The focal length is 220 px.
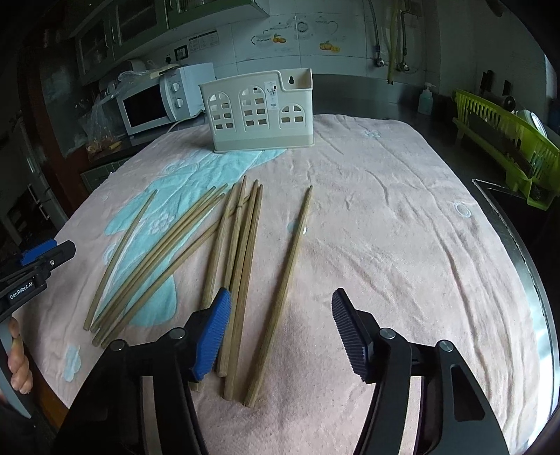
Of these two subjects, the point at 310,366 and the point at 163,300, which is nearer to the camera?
the point at 310,366

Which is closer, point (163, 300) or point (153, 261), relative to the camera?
point (163, 300)

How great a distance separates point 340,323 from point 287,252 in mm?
102

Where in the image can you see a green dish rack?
[508,137]

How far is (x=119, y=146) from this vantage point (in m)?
0.781

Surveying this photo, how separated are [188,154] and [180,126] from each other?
41.7 cm

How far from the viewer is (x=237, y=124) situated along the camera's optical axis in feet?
1.115

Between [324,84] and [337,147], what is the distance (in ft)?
2.612

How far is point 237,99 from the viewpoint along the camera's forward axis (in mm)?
304

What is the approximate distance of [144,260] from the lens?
0.205 meters

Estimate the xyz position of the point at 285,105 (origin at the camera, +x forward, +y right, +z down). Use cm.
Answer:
(30.8, 1.0, -21.9)

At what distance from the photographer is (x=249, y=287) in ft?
0.573

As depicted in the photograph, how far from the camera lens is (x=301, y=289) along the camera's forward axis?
0.169 meters

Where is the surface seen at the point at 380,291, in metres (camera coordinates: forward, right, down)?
(0.158, 0.082, 0.043)

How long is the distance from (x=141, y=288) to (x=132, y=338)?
0.181ft

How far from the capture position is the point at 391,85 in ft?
2.528

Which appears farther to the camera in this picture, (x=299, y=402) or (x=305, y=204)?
(x=305, y=204)

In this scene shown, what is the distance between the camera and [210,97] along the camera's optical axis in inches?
12.05

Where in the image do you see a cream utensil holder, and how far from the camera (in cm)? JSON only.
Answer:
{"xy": [259, 112], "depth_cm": 31.9}
